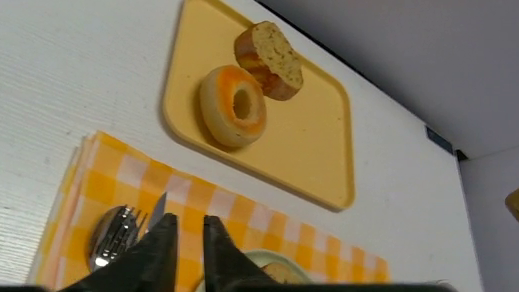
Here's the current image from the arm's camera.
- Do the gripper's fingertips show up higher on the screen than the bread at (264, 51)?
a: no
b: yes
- a
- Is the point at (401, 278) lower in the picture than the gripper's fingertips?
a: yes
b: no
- a
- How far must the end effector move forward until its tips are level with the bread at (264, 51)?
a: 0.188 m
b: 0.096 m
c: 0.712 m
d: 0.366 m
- d
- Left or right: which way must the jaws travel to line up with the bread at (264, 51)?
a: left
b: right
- b
